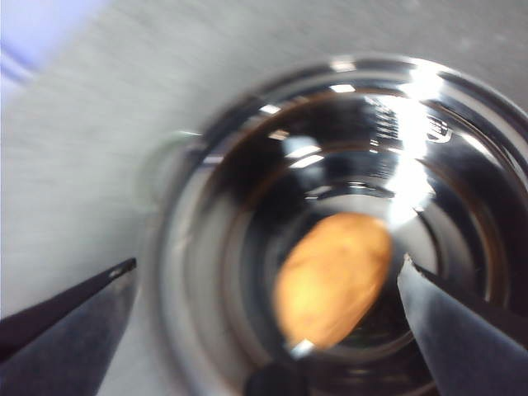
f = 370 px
What's the planar correction from the current tool axis to the potato seen at (x=333, y=279)?

3.7 centimeters right, 5.2 centimeters down

How much farther forward along the gripper's axis is the potato seen at (x=333, y=279) than the fingertips?

7.1 centimeters

